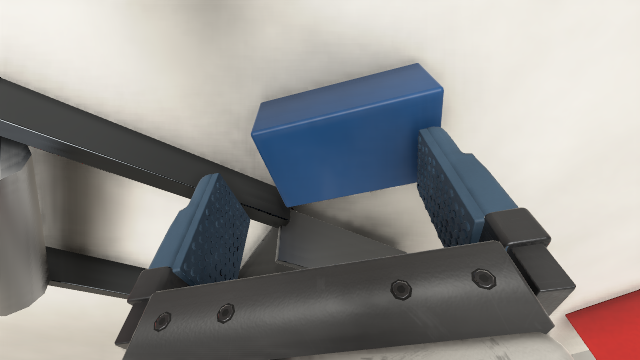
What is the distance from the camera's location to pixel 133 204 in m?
0.199

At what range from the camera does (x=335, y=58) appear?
132mm

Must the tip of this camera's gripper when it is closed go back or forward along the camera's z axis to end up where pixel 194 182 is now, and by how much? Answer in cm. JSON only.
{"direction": "forward", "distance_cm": 2.3}

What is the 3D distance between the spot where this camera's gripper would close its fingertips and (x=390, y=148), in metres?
0.038

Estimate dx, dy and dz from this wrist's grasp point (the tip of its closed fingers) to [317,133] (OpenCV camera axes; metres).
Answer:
(-0.003, -0.023, -0.010)

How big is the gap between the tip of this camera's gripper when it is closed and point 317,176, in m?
0.009

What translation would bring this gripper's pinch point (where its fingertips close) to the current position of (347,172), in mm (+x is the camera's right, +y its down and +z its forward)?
(14, -4, 7)

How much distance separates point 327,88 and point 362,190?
0.197 feet

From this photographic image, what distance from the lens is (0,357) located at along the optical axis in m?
0.435

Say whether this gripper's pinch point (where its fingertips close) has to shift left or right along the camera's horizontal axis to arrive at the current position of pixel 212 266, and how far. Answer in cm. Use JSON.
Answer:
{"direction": "left", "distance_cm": 4.6}

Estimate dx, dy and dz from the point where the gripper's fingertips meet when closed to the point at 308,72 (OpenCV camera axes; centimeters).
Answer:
(-0.8, -5.8, 0.5)

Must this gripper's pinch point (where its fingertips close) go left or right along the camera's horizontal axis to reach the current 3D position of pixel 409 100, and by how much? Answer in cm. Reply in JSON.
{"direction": "right", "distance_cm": 3.8}

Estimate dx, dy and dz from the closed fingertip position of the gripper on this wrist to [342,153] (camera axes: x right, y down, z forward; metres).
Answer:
(0.010, -0.014, -0.001)

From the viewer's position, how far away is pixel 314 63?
134mm

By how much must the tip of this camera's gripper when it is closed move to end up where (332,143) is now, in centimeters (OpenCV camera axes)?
(0.5, -1.8, -0.6)

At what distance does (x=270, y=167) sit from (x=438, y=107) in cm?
8.6

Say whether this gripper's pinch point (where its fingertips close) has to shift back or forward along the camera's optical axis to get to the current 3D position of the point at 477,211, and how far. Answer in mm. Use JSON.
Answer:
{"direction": "back", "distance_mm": 55}

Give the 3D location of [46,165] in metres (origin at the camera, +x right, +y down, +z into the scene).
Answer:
(-0.184, -0.010, 0.172)

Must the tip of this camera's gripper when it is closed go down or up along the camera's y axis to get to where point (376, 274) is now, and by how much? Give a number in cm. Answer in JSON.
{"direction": "down", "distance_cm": 2.3}

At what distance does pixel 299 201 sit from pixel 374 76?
0.081m
